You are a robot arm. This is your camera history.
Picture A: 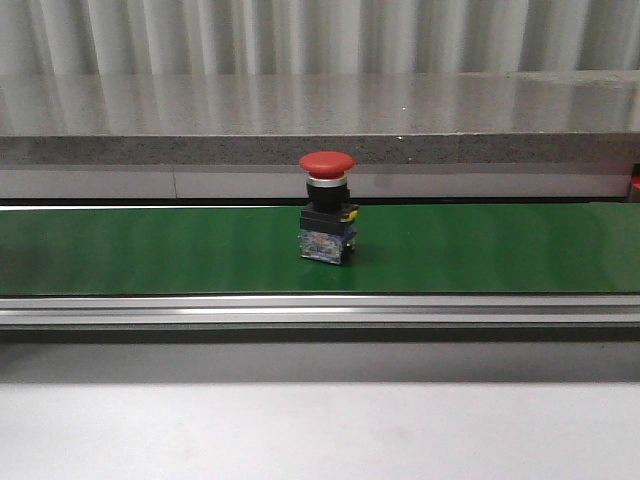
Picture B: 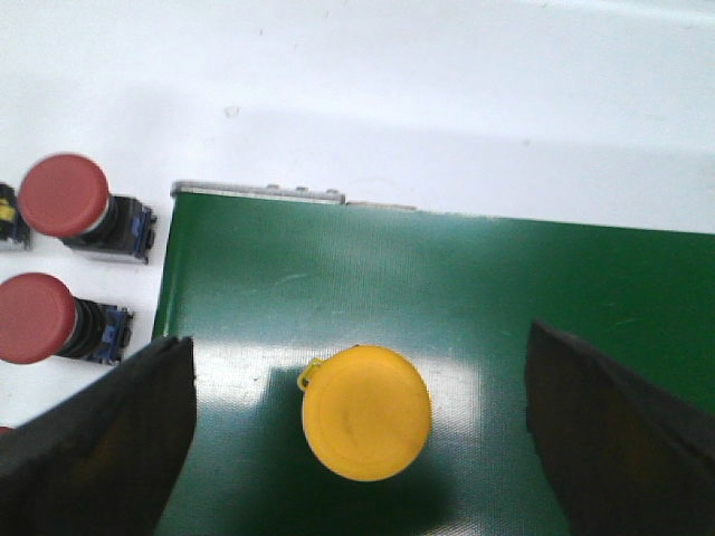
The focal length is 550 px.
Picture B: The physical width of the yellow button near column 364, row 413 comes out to 3.4cm.
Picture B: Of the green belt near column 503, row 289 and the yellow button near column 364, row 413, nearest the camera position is the yellow button.
